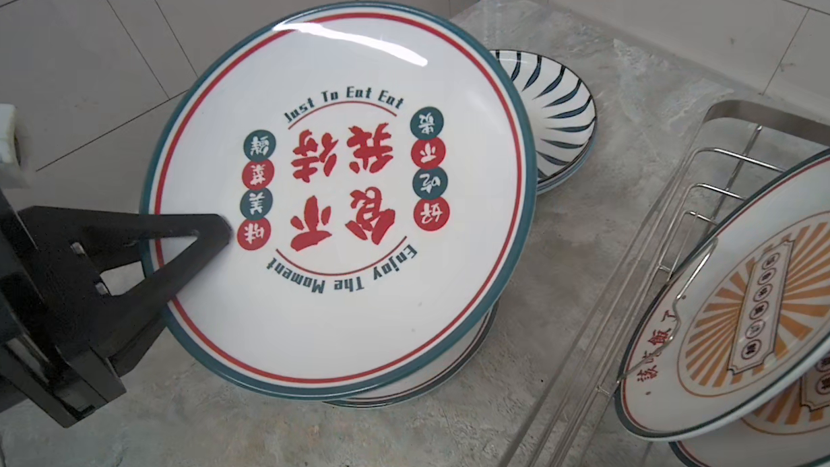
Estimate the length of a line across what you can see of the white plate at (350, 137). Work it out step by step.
Actual size ~ 19.9 cm
Opposite edges: (300, 13), (384, 384)
Size in pixels = sqrt((384 - 300)**2 + (384 - 13)**2) = 380 px
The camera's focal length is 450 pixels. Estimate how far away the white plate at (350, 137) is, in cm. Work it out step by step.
Distance from the camera = focal length * actual size / size in pixels = 450 * 19.9 / 380 = 23.6 cm
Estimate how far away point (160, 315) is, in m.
0.215
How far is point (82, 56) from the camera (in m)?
0.426
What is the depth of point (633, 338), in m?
0.322
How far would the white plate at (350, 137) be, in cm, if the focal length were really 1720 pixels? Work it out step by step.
Distance from the camera = focal length * actual size / size in pixels = 1720 * 19.9 / 380 = 90.1 cm
